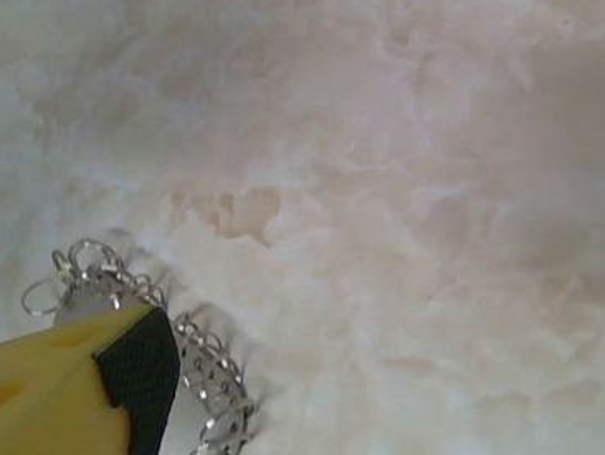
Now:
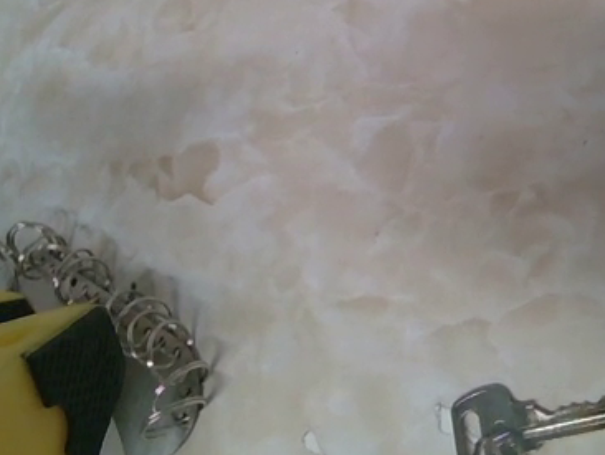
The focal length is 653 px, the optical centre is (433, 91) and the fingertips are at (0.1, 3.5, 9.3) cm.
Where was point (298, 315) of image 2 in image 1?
[346, 366]
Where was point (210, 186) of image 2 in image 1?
[270, 230]
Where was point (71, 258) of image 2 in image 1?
[129, 281]
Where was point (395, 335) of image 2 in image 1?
[439, 398]
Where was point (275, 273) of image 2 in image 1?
[326, 323]
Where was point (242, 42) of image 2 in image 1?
[311, 96]
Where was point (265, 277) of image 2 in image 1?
[316, 325]
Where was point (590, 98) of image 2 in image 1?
out of view
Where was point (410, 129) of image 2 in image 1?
[468, 204]
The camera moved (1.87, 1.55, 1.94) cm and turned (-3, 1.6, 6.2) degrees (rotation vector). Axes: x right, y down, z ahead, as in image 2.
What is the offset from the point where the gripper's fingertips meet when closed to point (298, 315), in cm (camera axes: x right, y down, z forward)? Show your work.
Same point in image 1: (346, 366)
Lens distortion: small
Without the rotation = (346, 366) rotated by (3, -1.6, -6.2) degrees = (357, 336)
Parallax in x = 357 − 298 = 59 px
Pixels from centre = 357 − 433 = -76 px
Depth = (focal length × move right − pixels from centre × move ahead) ÷ parallax = (653 × 1.87 − (-76) × 1.94) ÷ 59 = (1221.11 − (-147.44)) ÷ 59 = 1368.55 ÷ 59 = 23.2 cm
Right of the camera = (x − centre x) × depth ÷ focal length = (298 − 433) × 23.2 ÷ 653 = -4.8 cm
Down from the camera = (y − centre y) × depth ÷ focal length = (315 − 91) × 23.2 ÷ 653 = 8.0 cm
Offset = (right, down, depth) − fingertips = (-4.8, 8.0, 23.2) − (0.1, 3.5, 9.3) = (-4.9, 4.5, 13.9) cm
Between the fingers? no
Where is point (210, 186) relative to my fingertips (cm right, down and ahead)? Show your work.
Same point in image 1: (270, 230)
Lens distortion: small
Without the rotation = (270, 230) rotated by (3, -1.6, -6.2) degrees = (266, 213)
Parallax in x = 266 − 210 = 56 px
Pixels from centre = 266 − 433 = -167 px
Depth = (focal length × move right − pixels from centre × move ahead) ÷ parallax = (653 × 1.87 − (-167) × 1.94) ÷ 56 = (1221.11 − (-323.98)) ÷ 56 = 1545.09 ÷ 56 = 27.6 cm
Right of the camera = (x − centre x) × depth ÷ focal length = (210 − 433) × 27.6 ÷ 653 = -9.4 cm
Down from the camera = (y − centre y) × depth ÷ focal length = (186 − 91) × 27.6 ÷ 653 = 4.0 cm
Offset = (right, down, depth) − fingertips = (-9.4, 4.0, 27.6) − (0.1, 3.5, 9.3) = (-9.5, 0.5, 18.3) cm
Between the fingers? no
